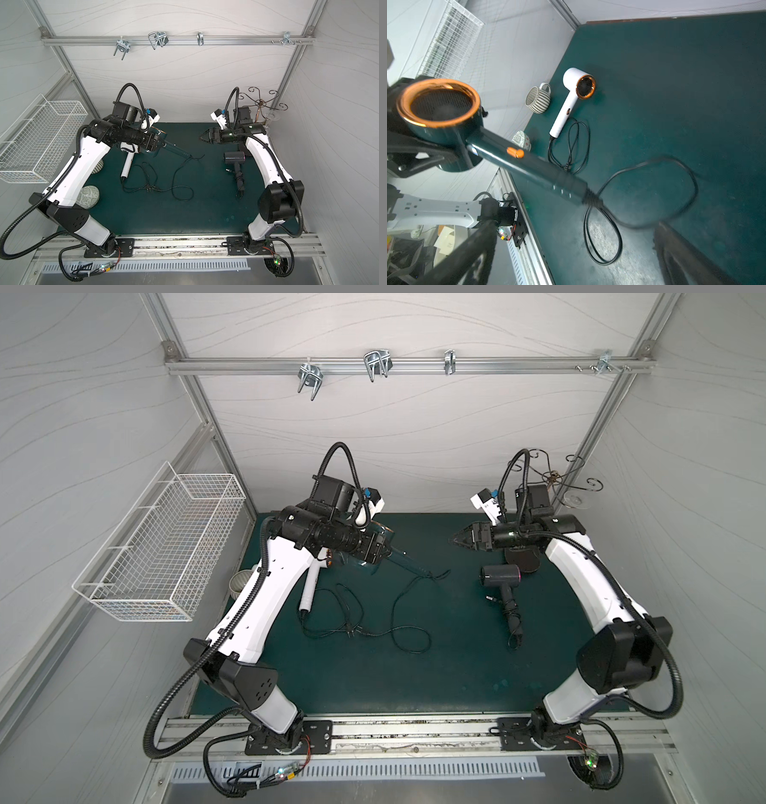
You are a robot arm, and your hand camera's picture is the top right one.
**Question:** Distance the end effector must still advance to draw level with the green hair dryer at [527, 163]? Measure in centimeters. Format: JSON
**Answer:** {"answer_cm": 9.7}

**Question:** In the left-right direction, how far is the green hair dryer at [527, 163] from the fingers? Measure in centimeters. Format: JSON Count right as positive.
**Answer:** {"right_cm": -5.5}

